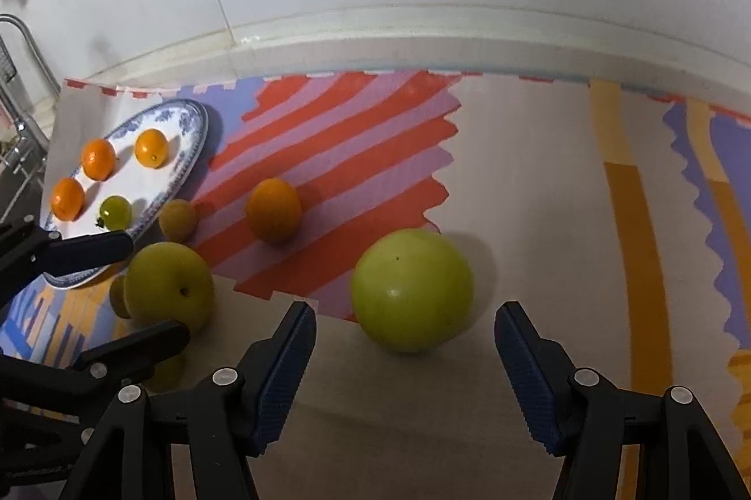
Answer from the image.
How wide does the large green apple at <411, 287> measure? No need to be exact. My estimate is 5 centimetres.
From this vantage point, how far off is the plate at <182, 119>? No need to be exact. Roughly 27 centimetres from the viewpoint.
the depth at the large green apple at <411, 287>? No need to be exact. The large green apple at <411, 287> sits about 12 centimetres away.
